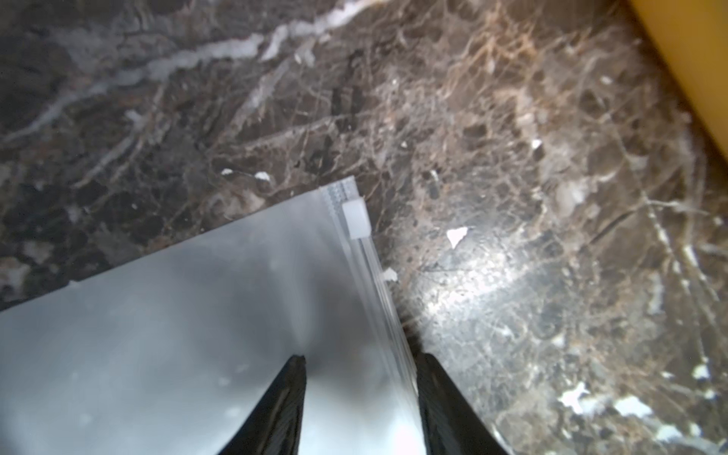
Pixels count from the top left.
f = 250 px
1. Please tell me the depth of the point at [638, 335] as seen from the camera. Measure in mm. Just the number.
96
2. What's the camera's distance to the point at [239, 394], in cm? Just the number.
10
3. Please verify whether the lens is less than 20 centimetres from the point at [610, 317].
yes
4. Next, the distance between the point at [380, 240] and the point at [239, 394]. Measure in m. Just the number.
0.08
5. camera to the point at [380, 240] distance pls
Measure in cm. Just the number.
9
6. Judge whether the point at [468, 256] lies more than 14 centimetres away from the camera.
no
